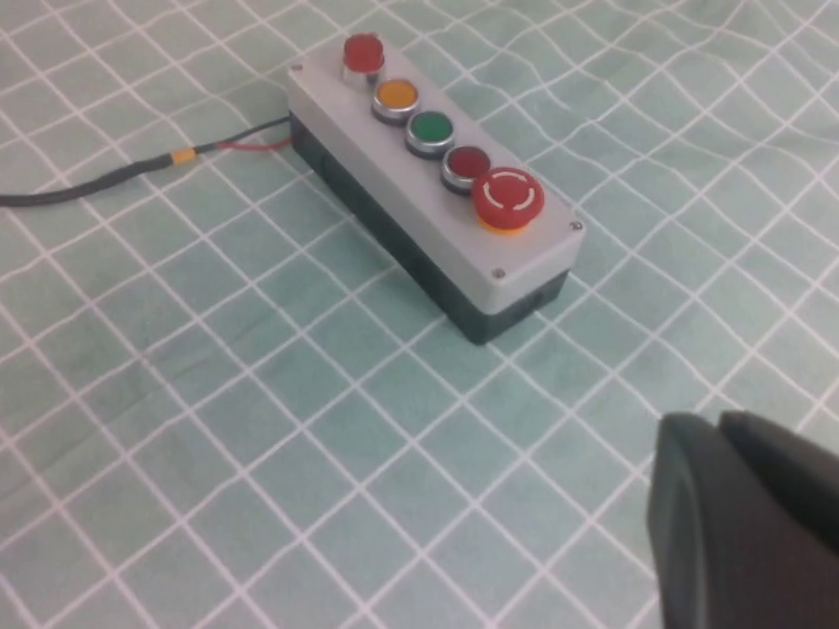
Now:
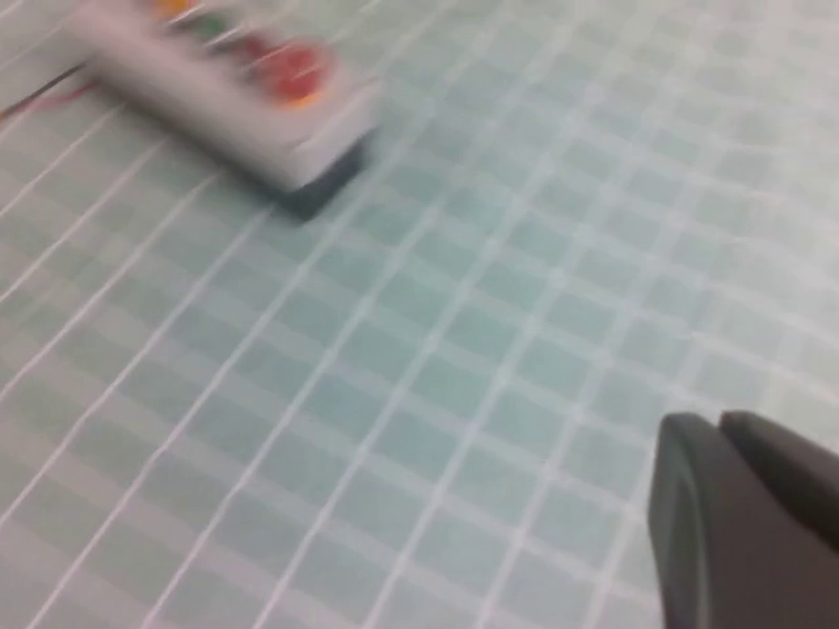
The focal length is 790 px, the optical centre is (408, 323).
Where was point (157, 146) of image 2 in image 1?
[339, 224]
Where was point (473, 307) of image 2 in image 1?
[635, 497]
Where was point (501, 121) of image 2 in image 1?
[707, 284]
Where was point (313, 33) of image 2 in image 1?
[524, 137]
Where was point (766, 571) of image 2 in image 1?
on the gripper
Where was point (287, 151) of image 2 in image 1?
[484, 278]
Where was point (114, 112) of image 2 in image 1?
[300, 178]
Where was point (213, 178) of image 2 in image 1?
[388, 272]
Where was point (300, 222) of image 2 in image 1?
[467, 343]
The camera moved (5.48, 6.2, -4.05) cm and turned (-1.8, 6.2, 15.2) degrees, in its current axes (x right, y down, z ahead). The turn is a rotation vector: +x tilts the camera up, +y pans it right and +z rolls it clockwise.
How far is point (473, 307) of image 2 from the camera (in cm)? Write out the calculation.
In image 1: (635, 497)
Lens distortion: small
Without the rotation = (635, 497) rotated by (1.8, -6.2, -15.2) degrees = (578, 415)
Shift in y = 415 − 307 = 108 px
Pixels from centre = 415 − 323 = 92 px
Depth = (focal length × move down − pixels from centre × move ahead) ÷ shift = (790 × 6.2 − 92 × (-4.05)) ÷ 108 = (4898 − (-372.6)) ÷ 108 = 5270.6 ÷ 108 = 48.8 cm
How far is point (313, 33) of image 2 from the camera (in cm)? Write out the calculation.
In image 1: (524, 137)
Lens distortion: small
Without the rotation = (524, 137) rotated by (1.8, -6.2, -15.2) degrees = (383, 99)
Shift in x = 383 − 313 = 70 px
Pixels from centre = 383 − 408 = -25 px
Depth = (focal length × move right − pixels from centre × move ahead) ÷ shift = (790 × 5.48 − (-25) × (-4.05)) ÷ 70 = (4329.2 − 101.25) ÷ 70 = 4227.95 ÷ 70 = 60.4 cm
